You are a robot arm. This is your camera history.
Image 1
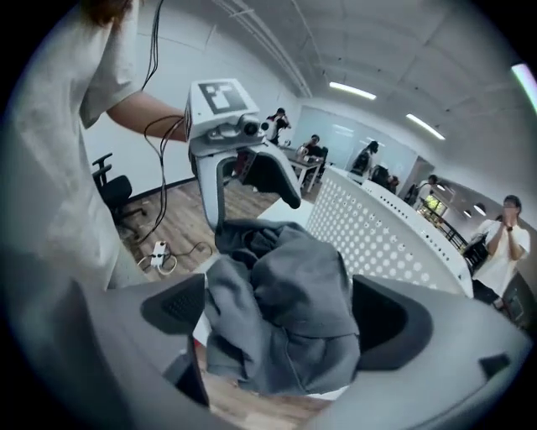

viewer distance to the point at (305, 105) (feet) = 13.1
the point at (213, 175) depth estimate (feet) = 0.4
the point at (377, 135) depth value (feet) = 10.6
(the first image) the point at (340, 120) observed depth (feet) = 12.0
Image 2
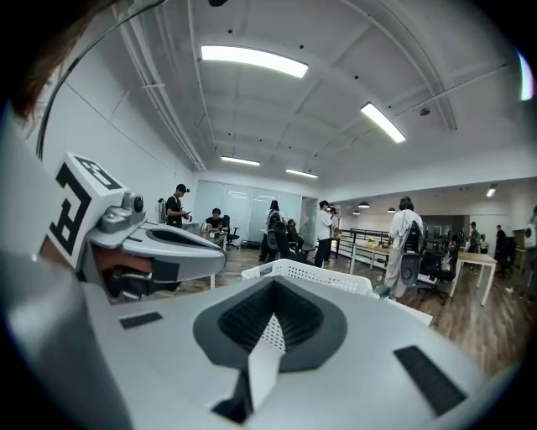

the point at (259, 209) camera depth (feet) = 17.4
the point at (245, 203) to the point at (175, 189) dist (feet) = 8.7
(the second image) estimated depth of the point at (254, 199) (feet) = 17.4
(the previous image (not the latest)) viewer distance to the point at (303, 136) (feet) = 14.6
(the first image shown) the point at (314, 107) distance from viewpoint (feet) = 12.7
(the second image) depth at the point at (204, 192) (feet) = 15.9
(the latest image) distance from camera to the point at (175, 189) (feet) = 11.3
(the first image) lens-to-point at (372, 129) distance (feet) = 10.6
